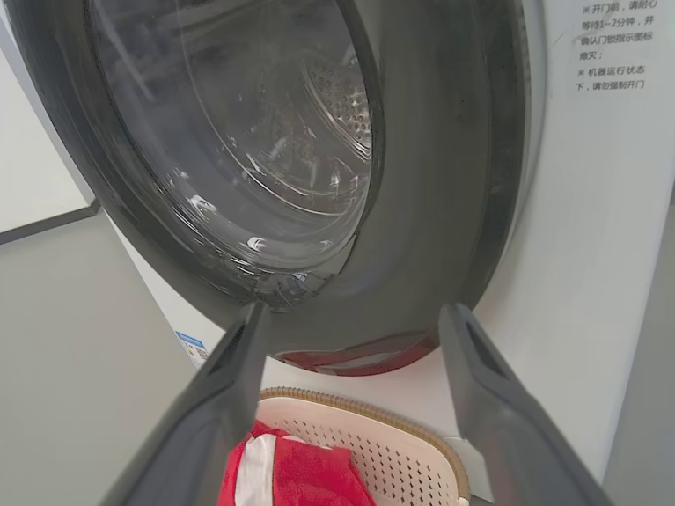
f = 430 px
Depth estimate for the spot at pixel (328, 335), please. 0.357 m
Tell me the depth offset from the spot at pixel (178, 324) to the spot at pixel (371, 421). -0.177 m
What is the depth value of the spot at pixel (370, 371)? 0.348 m
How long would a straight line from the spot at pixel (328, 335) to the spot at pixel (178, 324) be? 0.329 m
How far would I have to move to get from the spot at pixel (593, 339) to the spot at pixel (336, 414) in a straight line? 0.274 m
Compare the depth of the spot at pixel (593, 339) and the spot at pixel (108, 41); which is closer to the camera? the spot at pixel (593, 339)
